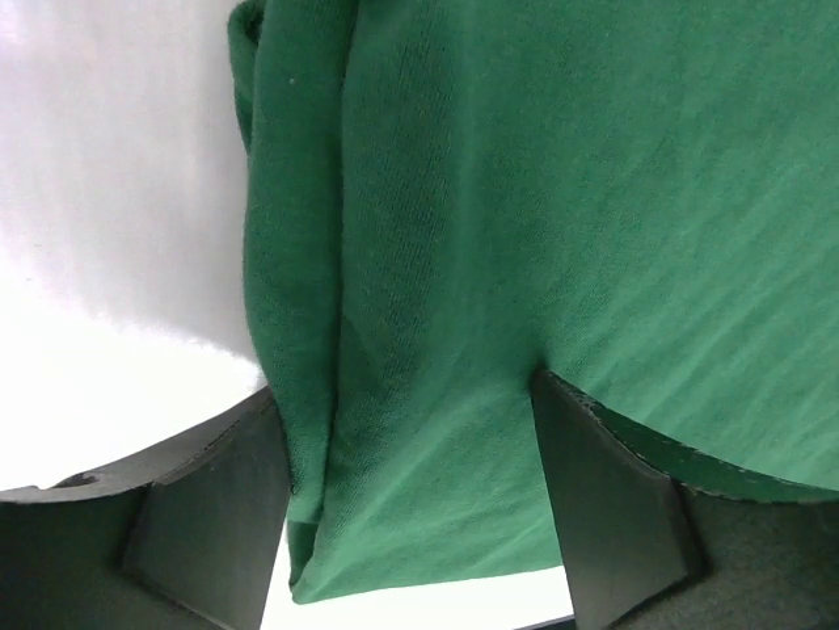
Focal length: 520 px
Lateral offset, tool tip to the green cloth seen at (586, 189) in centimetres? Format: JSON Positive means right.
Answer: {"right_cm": 3.9}
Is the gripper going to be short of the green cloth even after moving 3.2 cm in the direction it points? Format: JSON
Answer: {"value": false}
